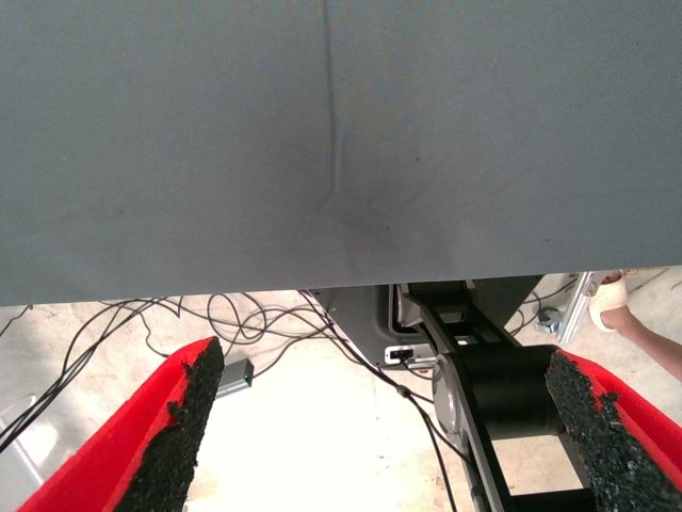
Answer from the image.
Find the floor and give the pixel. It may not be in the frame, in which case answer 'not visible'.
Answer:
<309, 427>
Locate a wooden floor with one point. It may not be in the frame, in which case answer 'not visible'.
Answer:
not visible
